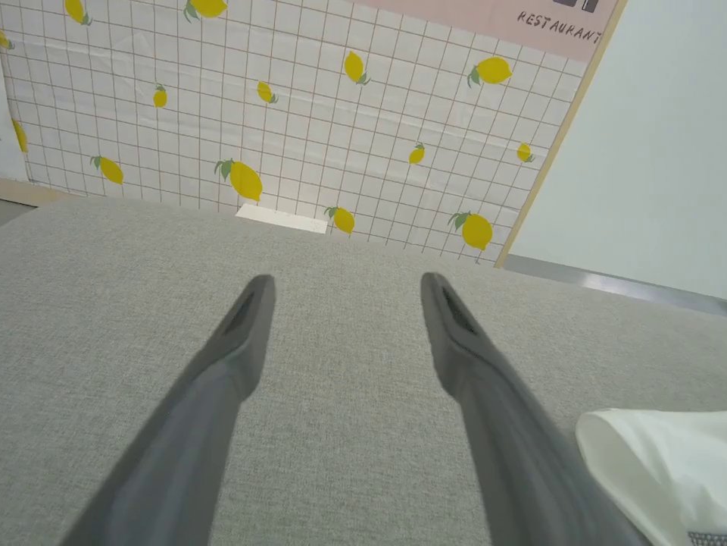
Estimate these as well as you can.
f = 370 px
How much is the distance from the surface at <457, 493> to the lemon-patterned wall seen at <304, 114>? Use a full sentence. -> Between the surface at <457, 493> and the lemon-patterned wall seen at <304, 114>, the distance is 0.767 m.
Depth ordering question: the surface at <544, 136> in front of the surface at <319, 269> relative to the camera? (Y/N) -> N
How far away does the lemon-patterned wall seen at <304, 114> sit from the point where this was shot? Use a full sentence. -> Measured from the camera, the lemon-patterned wall seen at <304, 114> is 0.790 m away.
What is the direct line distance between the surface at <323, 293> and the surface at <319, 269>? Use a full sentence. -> The distance from the surface at <323, 293> to the surface at <319, 269> is 0.038 m.
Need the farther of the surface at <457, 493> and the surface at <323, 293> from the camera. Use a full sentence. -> Of the surface at <457, 493> and the surface at <323, 293>, the one sitting further away is the surface at <323, 293>.
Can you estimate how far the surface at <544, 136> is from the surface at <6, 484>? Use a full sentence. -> The distance from the surface at <6, 484> to the surface at <544, 136> is 0.947 m.
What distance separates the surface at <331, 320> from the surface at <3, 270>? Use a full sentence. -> The actual distance between the surface at <331, 320> and the surface at <3, 270> is close to 0.255 m.
